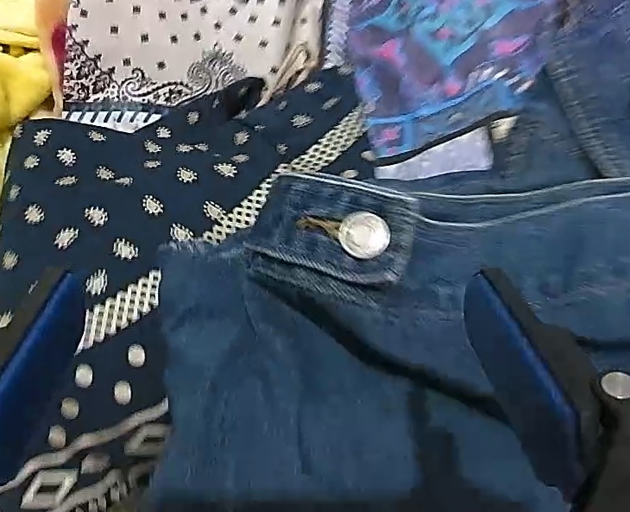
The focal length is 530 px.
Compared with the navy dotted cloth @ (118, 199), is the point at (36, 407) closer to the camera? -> Yes.
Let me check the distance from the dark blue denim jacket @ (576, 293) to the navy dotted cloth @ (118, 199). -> 0.219 m.
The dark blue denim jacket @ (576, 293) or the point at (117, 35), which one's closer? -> The dark blue denim jacket @ (576, 293).
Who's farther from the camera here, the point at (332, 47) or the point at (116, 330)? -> The point at (332, 47).
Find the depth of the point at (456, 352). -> 0.194 m.
